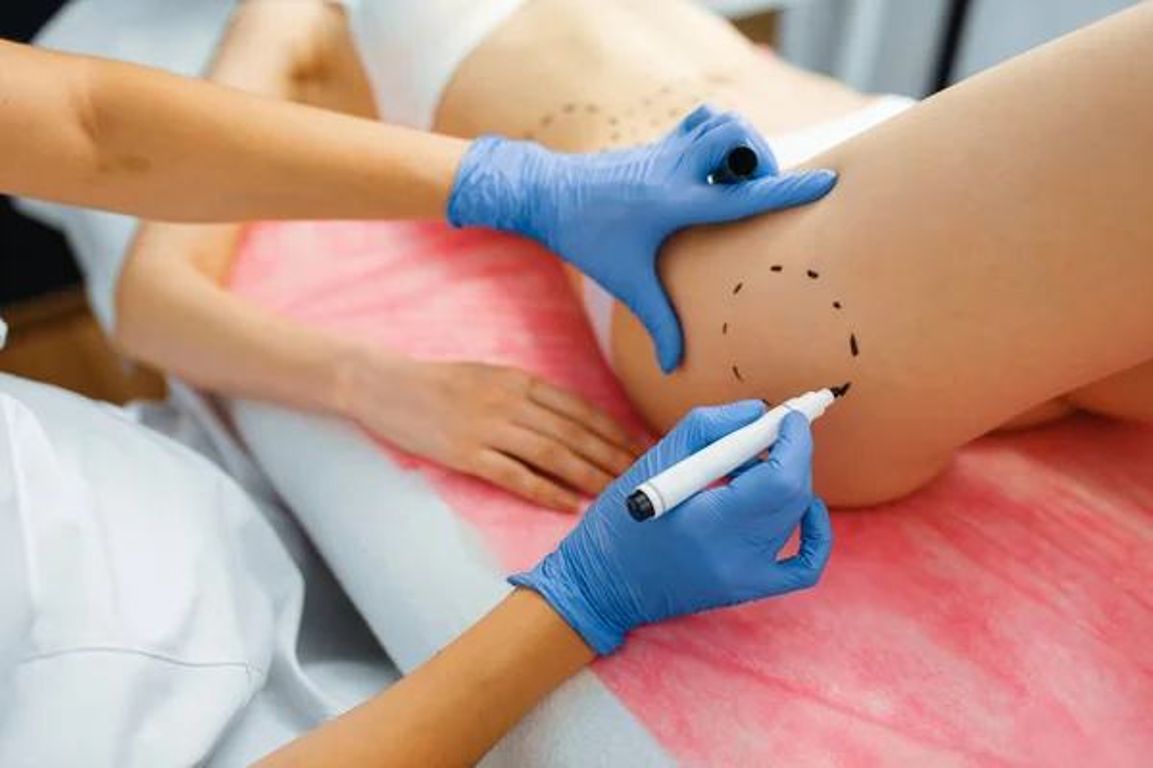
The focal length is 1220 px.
Along the camera's viewing axis, the glove cuff at pixel (569, 603) is 638 mm out.
